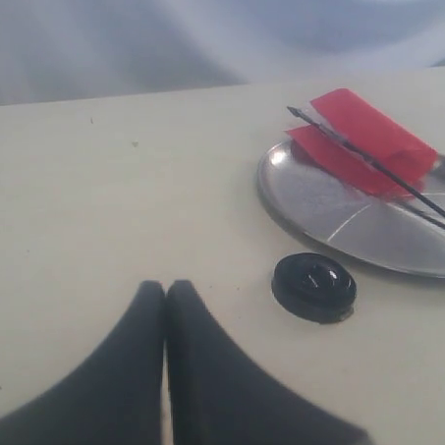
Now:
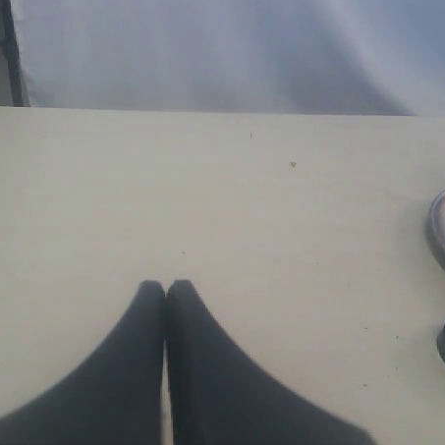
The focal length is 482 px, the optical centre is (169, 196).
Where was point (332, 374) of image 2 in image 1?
hidden
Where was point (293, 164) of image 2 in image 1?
[135, 144]
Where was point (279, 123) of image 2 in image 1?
[118, 105]
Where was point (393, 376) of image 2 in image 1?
[237, 325]
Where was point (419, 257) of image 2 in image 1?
[252, 213]
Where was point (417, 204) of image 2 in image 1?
[248, 165]
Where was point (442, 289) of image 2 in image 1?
[273, 237]
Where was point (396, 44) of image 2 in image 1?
[220, 19]
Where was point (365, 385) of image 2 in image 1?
hidden
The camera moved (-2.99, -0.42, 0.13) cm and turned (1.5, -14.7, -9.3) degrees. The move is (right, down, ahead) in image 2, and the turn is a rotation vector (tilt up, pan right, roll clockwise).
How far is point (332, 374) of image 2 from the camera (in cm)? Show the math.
Match in image 1: hidden, so can't triangulate
Depth ≈ 32.9 cm
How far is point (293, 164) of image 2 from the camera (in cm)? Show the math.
Match in image 1: (135, 144)
Lens distortion: small
With the camera's turn undone = (135, 144) rotated by (-1.5, 14.7, 9.3) degrees = (267, 161)
Disparity in x = 267 - 293 = -26 px
Pixels from centre = 267 - 169 = 98 px
Depth = (focal length · move right - pixels from centre · move ahead) / disparity = (482 · (-2.99) - 98 · 0.13) / (-26) = (-1441.18 - 12.74) / (-26) = -1453.92 / (-26) = 55.9 cm
